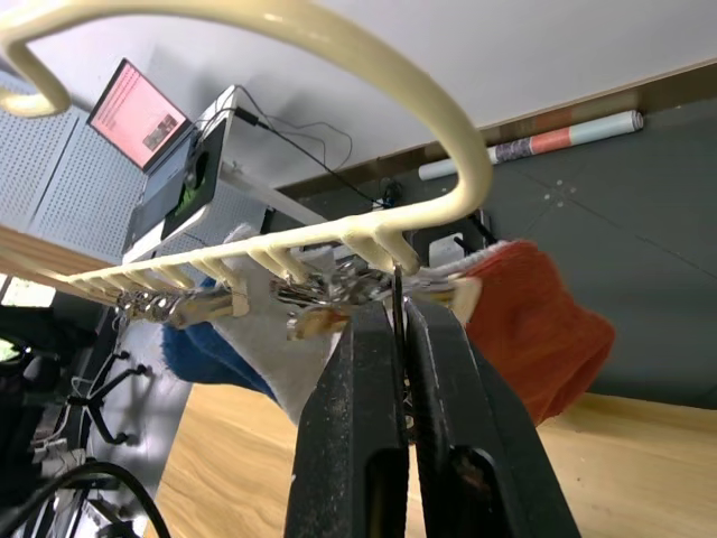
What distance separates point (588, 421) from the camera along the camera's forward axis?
0.302 metres

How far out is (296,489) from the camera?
0.059m

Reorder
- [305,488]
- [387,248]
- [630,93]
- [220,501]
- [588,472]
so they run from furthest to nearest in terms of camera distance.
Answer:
[630,93]
[220,501]
[588,472]
[387,248]
[305,488]

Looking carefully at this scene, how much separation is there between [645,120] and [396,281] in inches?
46.54

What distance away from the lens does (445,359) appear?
0.239ft

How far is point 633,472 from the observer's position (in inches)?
10.82

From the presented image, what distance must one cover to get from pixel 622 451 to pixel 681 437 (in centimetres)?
3.5

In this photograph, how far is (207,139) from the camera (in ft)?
3.853

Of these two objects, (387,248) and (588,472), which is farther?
(588,472)

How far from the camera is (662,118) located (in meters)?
0.986

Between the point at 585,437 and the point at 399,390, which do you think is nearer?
the point at 399,390

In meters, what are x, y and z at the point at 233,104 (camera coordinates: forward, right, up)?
(1.119, -0.319, 0.413)

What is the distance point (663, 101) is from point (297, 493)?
1213mm

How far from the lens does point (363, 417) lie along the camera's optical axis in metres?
0.063

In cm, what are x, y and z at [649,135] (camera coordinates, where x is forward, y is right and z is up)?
(99.4, 66.5, 30.1)

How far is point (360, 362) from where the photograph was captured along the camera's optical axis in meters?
0.072

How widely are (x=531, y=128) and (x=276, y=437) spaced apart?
3.398 ft

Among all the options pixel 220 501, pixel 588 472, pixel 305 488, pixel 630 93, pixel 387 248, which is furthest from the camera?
pixel 630 93

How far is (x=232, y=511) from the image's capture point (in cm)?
50.3

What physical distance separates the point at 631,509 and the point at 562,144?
1.030 metres

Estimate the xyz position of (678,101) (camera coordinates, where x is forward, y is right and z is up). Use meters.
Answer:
(0.961, 0.708, 0.366)

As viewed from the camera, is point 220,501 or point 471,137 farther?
point 220,501

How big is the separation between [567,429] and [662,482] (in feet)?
0.197
